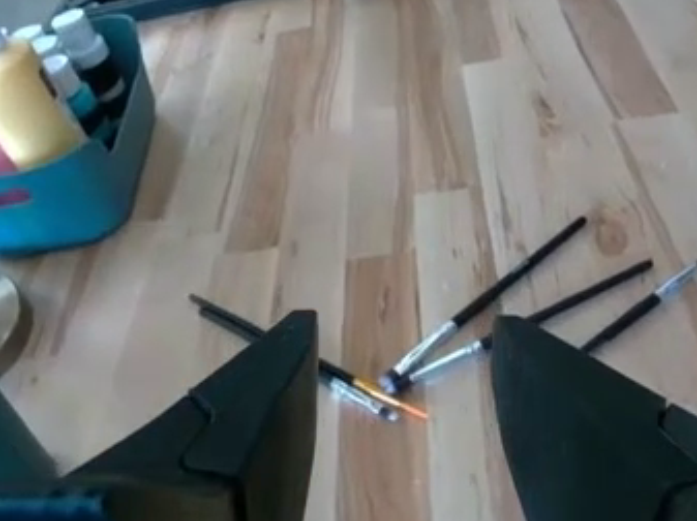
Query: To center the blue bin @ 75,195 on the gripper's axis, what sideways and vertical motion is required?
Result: Left: 190 mm and down: 67 mm.
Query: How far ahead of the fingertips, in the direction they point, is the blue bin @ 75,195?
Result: About 325 mm.
